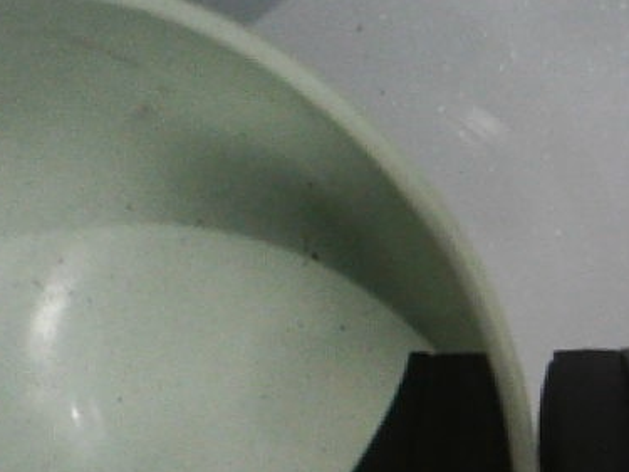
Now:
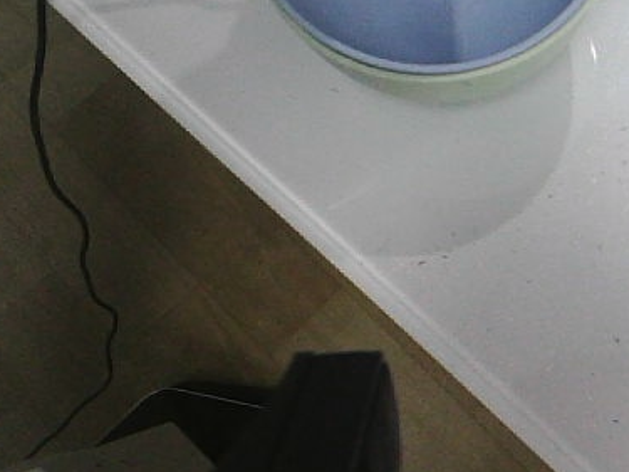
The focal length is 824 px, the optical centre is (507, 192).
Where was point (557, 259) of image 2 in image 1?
out of view
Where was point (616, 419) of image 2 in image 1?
out of view
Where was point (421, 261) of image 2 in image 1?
out of view
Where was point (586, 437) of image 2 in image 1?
out of view
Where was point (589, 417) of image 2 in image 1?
out of view
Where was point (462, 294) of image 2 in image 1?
out of view
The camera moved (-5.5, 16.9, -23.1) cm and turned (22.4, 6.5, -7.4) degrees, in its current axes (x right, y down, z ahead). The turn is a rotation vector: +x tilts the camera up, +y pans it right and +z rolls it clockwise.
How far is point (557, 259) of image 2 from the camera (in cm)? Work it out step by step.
Same point in image 1: out of view, so can't triangulate
Estimated depth ~ 32.6 cm
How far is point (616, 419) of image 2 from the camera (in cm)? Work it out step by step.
Same point in image 1: out of view, so can't triangulate
Estimated depth ~ 30.4 cm
